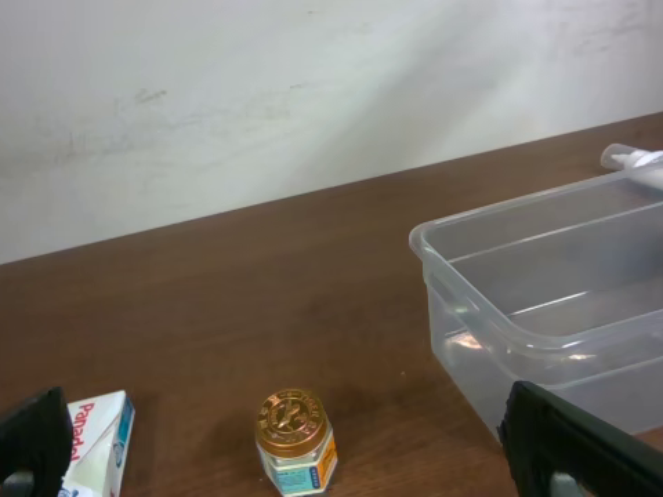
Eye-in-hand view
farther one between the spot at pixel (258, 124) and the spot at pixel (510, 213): The spot at pixel (258, 124)
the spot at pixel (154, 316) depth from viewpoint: 0.423 m
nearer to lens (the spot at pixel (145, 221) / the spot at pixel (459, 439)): The spot at pixel (459, 439)
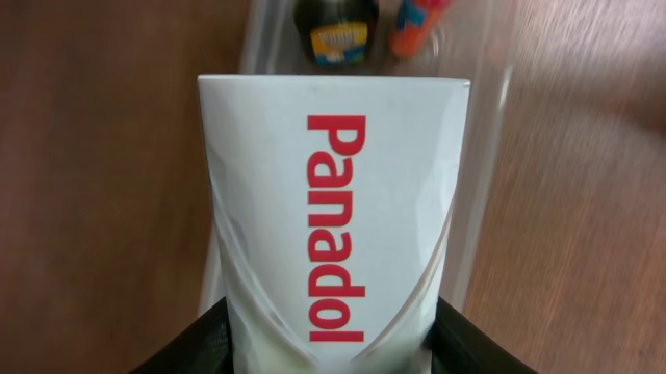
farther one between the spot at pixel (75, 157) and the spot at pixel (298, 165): The spot at pixel (75, 157)
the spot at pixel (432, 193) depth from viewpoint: 0.067 m
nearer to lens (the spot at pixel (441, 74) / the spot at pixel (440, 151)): The spot at pixel (440, 151)
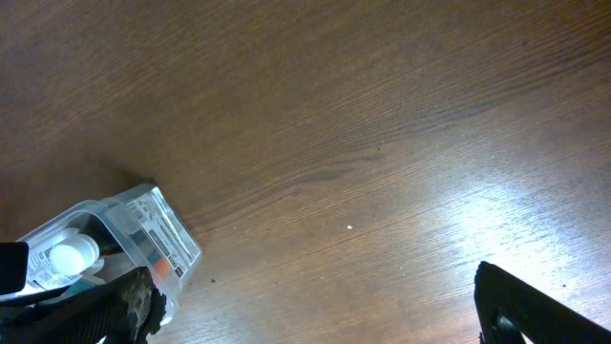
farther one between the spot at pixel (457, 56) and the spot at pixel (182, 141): The spot at pixel (182, 141)
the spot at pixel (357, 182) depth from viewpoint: 0.331 m
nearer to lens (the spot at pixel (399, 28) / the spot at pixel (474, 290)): The spot at pixel (474, 290)
